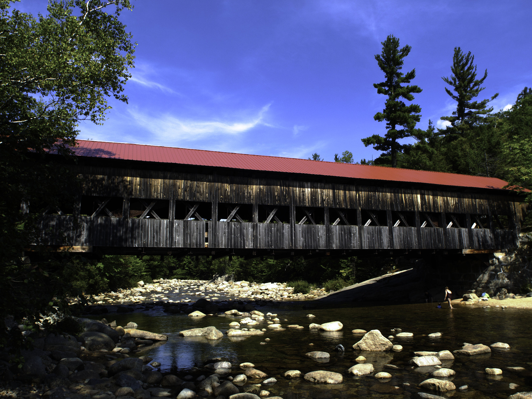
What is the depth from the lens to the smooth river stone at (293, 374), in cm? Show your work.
Edges: (283, 375), (301, 372)
True size across the view ≈ 35.4 cm
Apparent size = √((301 − 283)² + (375 − 372)²) = 18 px
Focal length ≈ 340 px
Depth = focal length × true size / apparent size = 340 × 35.4 / 18 = 668.7 cm
